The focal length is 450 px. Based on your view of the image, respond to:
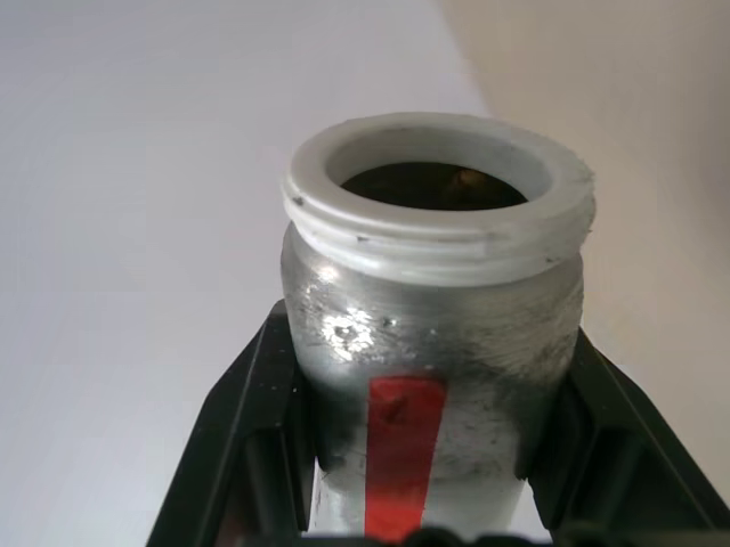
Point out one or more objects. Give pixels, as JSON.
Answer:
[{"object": "jar", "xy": [439, 228]}]

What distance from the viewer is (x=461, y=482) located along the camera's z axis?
0.224ft

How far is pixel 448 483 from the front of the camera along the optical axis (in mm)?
68

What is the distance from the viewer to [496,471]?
0.069m

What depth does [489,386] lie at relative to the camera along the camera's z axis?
59 millimetres

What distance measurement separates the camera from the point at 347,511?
7.9cm

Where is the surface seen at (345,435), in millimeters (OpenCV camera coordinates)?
(-3, 24, 67)

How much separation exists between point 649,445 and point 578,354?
16 millimetres

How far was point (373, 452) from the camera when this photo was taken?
66 mm

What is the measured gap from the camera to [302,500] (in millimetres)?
70

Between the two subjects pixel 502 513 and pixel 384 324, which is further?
pixel 502 513

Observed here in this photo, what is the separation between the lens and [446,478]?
0.220 feet

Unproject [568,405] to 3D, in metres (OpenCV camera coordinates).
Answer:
(0.030, 0.019, 0.066)

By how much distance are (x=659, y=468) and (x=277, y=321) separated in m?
0.059

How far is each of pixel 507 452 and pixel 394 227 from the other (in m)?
0.040

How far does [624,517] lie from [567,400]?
17 millimetres
